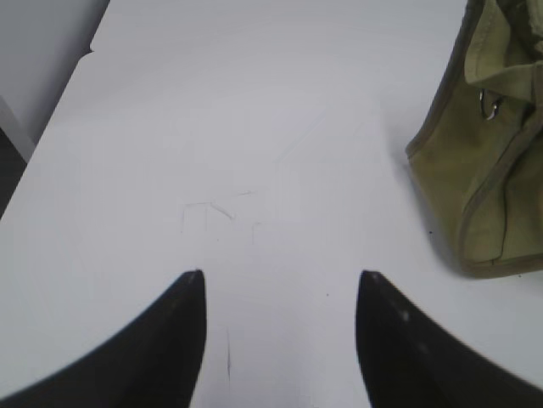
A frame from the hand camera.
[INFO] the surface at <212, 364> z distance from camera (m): 0.333
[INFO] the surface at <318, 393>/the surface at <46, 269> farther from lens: surface at <46, 269>
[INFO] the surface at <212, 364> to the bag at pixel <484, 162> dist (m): 0.264
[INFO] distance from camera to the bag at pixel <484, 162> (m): 0.324
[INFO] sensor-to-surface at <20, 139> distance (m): 0.494
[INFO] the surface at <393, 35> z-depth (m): 0.643
